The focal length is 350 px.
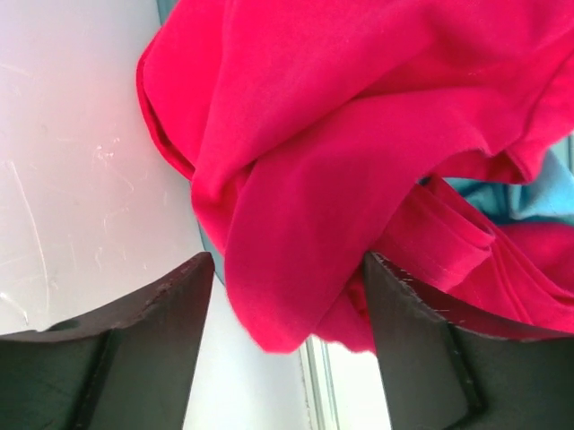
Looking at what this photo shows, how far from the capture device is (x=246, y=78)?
0.549 ft

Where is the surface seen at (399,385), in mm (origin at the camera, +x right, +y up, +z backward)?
(32, -49, -102)

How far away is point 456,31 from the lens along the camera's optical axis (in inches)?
5.37

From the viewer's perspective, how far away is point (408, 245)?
0.462 ft

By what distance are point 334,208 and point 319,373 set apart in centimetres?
28.2

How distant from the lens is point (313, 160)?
14.3 centimetres

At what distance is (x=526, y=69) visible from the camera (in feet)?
0.468

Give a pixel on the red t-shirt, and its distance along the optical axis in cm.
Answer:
(305, 179), 14.4 cm

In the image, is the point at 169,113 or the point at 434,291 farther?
the point at 169,113

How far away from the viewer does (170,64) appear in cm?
23.4

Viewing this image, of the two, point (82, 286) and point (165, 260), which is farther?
point (165, 260)

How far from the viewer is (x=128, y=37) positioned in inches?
10.25

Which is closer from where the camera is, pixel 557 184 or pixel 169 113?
pixel 557 184

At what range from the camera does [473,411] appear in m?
0.066

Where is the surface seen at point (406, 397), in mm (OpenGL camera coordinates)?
(32, -50, -96)

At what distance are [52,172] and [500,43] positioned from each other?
241mm

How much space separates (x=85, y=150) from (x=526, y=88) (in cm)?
24.6

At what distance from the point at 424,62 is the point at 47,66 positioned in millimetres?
217
